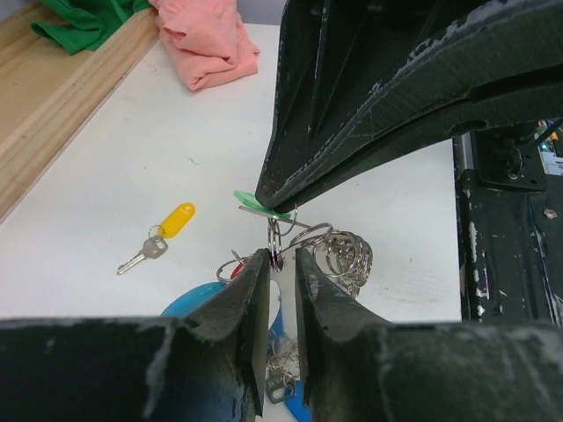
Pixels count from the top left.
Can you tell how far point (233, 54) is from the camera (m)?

0.496 m

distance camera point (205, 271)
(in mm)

327 mm

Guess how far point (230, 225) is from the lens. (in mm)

357 mm

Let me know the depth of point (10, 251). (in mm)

348 mm

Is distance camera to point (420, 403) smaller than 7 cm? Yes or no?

Yes

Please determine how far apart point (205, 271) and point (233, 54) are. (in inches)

13.0 in

